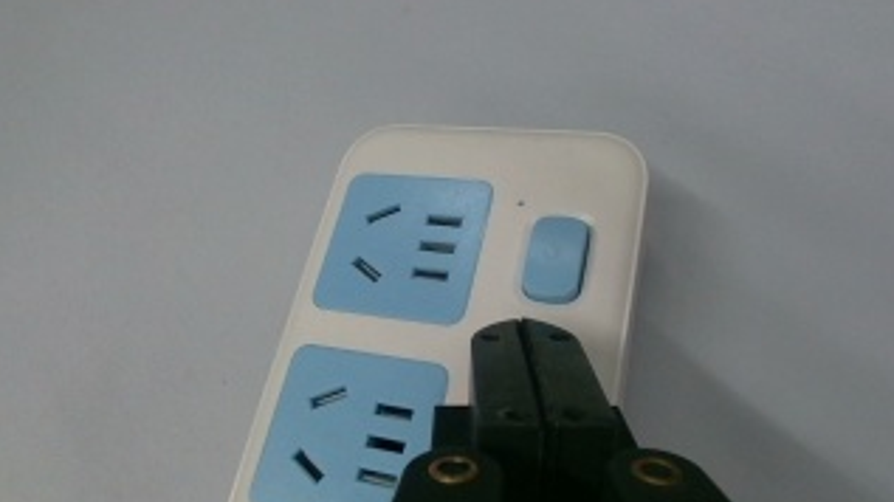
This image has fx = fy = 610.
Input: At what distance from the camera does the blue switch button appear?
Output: about 12.1 centimeters
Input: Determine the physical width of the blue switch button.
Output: about 1.1 centimeters
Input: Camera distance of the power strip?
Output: about 11.9 centimeters
